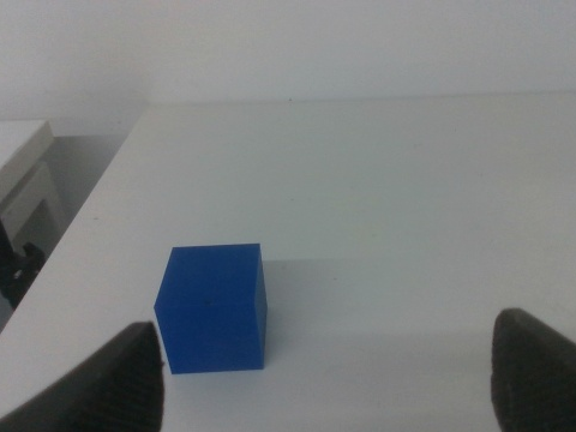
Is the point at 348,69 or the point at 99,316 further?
the point at 348,69

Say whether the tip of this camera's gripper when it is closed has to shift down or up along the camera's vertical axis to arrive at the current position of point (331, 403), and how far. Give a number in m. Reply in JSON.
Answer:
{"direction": "down", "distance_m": 0.065}

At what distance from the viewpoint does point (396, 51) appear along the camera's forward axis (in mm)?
580

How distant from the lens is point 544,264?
0.354 m

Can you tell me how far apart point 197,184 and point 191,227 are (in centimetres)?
6.5

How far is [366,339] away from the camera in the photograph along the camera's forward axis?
0.312 meters

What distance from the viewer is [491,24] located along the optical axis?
22.16 inches

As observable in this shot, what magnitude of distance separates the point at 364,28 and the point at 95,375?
1.761ft

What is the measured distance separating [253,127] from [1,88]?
0.948ft

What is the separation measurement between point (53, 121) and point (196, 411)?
46.8 cm

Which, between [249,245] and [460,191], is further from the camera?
[460,191]

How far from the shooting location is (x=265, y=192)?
45.5 centimetres

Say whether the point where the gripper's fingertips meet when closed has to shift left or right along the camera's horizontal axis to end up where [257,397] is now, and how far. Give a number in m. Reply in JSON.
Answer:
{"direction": "left", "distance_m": 0.025}

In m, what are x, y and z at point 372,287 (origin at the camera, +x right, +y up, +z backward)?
(0.055, -0.046, -0.348)

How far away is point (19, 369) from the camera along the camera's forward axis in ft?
1.028

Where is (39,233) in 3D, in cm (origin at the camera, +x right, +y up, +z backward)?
(-27.3, -1.9, -61.5)

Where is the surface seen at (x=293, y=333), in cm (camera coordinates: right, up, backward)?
(0.3, -6.9, -32.0)

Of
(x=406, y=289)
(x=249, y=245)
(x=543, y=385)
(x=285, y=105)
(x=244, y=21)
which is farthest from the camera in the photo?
(x=285, y=105)

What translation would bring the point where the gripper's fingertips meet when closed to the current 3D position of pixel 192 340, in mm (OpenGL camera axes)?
(-59, -33, -164)

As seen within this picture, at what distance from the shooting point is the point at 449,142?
510 millimetres

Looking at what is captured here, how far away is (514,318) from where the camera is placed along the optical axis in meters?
0.107

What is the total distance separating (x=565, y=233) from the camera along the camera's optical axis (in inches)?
14.92

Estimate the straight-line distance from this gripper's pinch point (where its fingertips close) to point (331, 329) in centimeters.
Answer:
20.5

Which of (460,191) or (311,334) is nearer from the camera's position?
(311,334)

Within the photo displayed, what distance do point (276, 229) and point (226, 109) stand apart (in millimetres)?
248

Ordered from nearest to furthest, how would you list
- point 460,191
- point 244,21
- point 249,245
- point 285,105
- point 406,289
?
point 249,245
point 406,289
point 460,191
point 244,21
point 285,105

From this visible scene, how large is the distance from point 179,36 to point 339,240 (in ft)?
1.043
